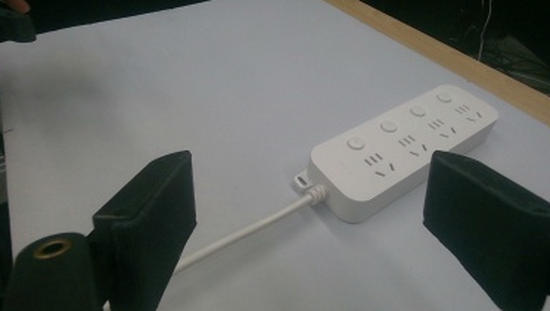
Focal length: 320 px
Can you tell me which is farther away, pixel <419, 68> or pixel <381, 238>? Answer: Pixel <419, 68>.
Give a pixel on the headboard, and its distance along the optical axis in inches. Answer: Not in view.
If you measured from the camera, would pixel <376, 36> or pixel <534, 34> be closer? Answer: Pixel <376, 36>.
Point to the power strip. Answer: <403, 149>
